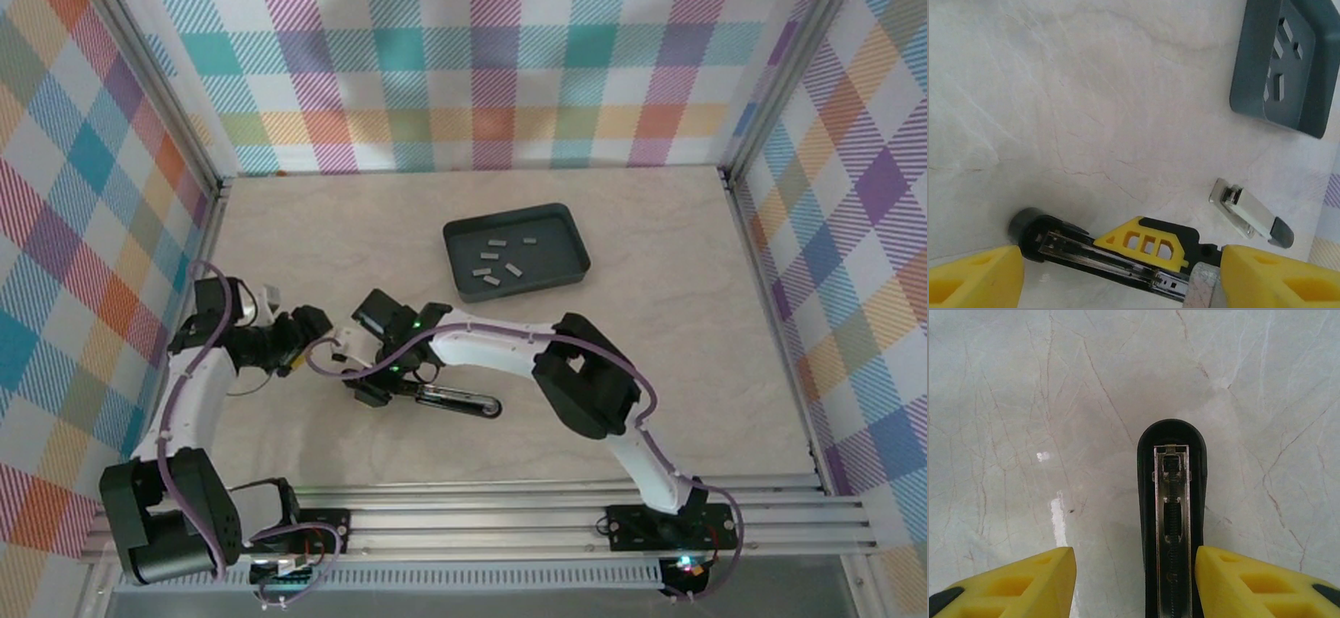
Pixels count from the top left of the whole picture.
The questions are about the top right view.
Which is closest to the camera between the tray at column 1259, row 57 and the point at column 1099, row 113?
the point at column 1099, row 113
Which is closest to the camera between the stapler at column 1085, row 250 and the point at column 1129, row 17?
the stapler at column 1085, row 250
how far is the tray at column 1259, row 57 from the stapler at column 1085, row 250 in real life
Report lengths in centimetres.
26.6 cm
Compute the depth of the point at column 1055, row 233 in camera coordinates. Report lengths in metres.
0.185 m
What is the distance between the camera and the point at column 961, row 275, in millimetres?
69 mm
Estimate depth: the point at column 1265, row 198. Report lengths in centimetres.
48.5 cm
